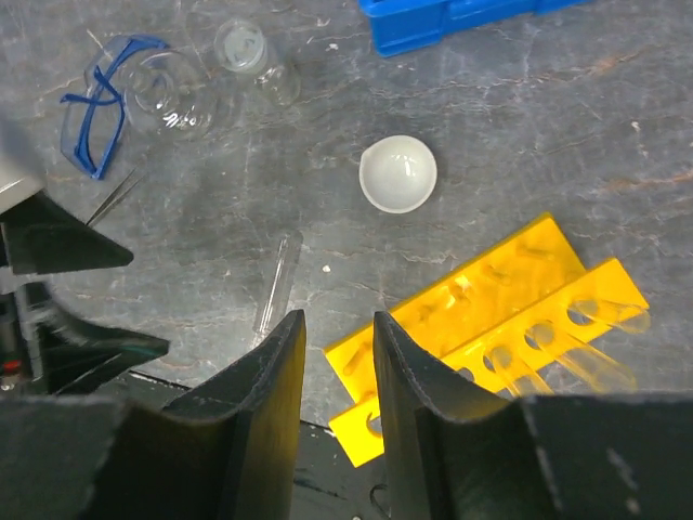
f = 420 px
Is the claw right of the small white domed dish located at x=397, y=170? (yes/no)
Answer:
No.
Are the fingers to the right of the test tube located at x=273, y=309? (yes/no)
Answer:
Yes.
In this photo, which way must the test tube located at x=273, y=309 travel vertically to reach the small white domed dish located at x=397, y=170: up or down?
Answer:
Up.
